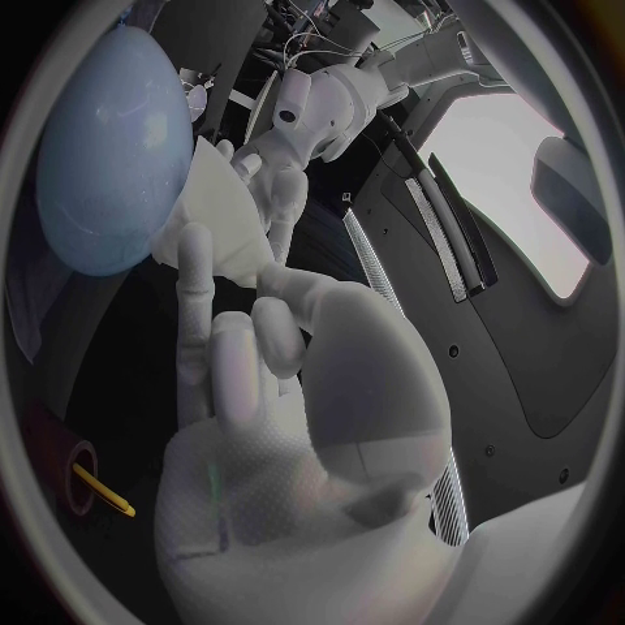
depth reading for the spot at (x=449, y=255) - 39.1cm
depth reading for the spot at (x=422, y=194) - 44.1cm
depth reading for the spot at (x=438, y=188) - 39.8cm
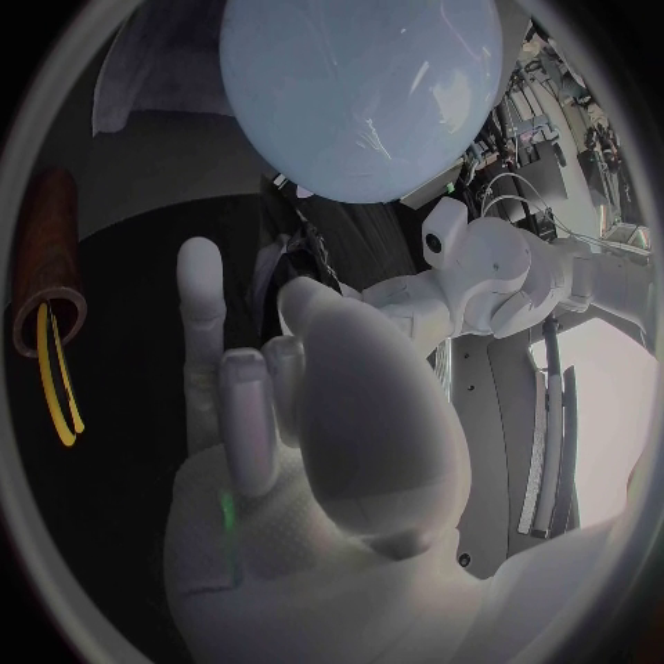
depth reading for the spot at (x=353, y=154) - 7.2cm
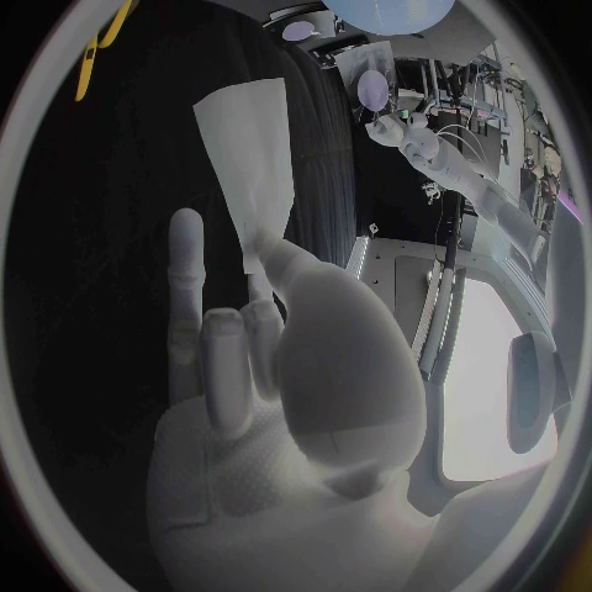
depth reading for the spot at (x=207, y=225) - 46.2cm
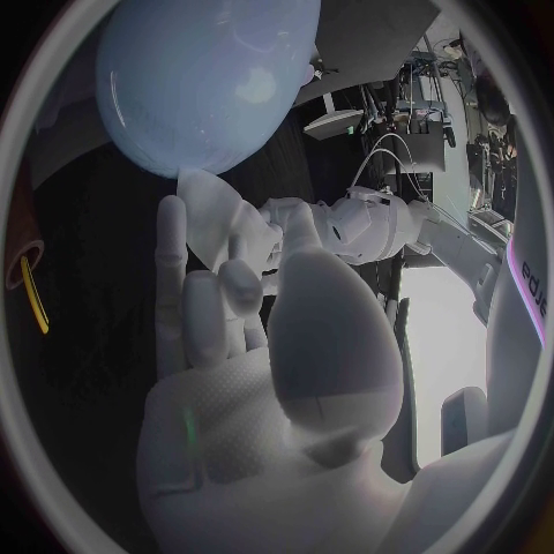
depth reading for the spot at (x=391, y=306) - 48.5cm
